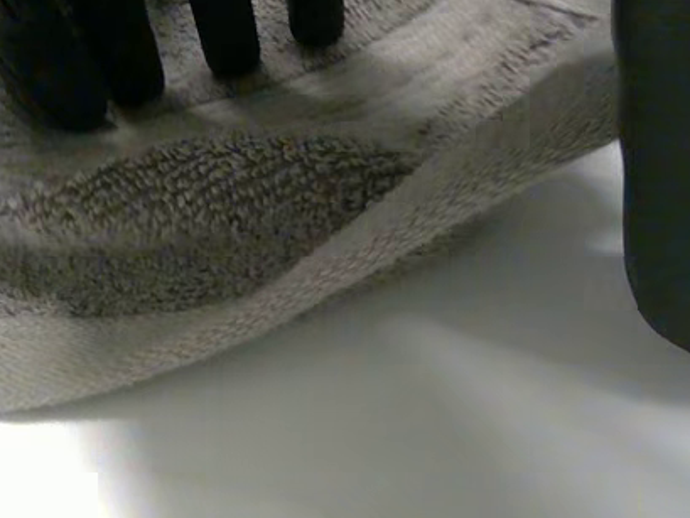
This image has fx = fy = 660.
distance from camera to the spot at (660, 420)?
8 in.

What's the distance from my viewpoint to the spot at (264, 491)?
8 in.

Where along the depth axis is the spot at (613, 500), counting from the camera?
8 in.

